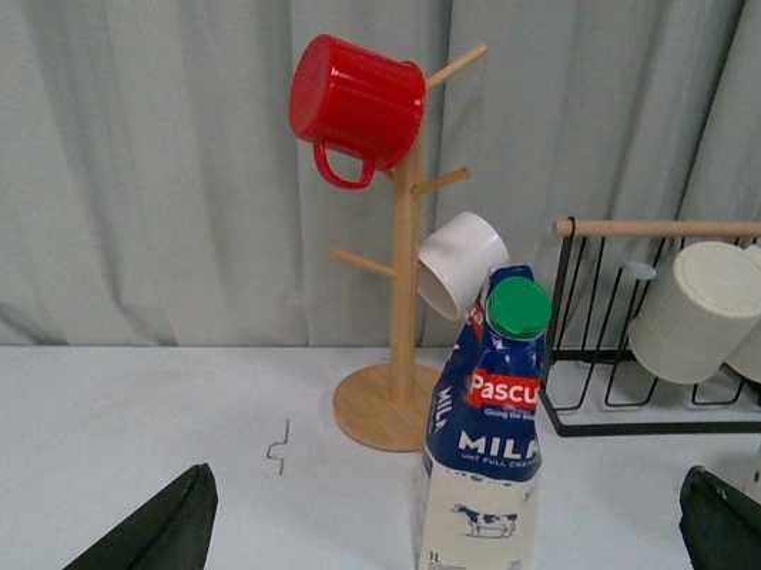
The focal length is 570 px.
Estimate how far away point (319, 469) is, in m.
0.47
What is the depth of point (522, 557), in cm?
36.5
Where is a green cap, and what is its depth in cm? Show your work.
Location: (518, 302)
Edges: (488, 308), (550, 308)
Size in the image = 550 - 488 = 62 px
Real size ≈ 3.2 cm
Distance = focal length * real size / size in the image = 570 * 3.2 / 62 = 29.4 cm
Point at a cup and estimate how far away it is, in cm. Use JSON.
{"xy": [355, 106], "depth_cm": 35.7}
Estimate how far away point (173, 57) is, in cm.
44.8
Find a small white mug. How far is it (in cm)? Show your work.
Location: (697, 312)
Edges: (647, 369), (751, 248)
Size in the image = sqrt((751 - 647)^2 + (369 - 248)^2) = 160 px
Real size ≈ 12.4 cm
Distance = focal length * real size / size in the image = 570 * 12.4 / 160 = 44.2 cm
